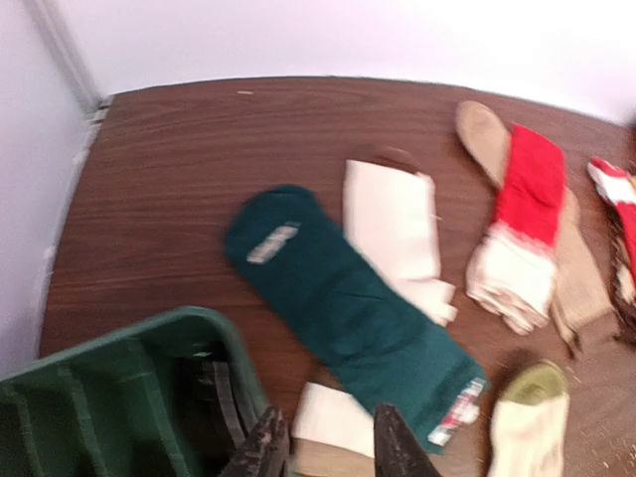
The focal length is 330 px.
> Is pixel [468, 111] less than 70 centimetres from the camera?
Yep.
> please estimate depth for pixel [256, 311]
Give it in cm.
26.6 centimetres or so.
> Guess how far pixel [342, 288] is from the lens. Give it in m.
Pixel [342, 288] sits about 0.259 metres away.
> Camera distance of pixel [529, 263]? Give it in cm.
Its depth is about 28.3 centimetres.
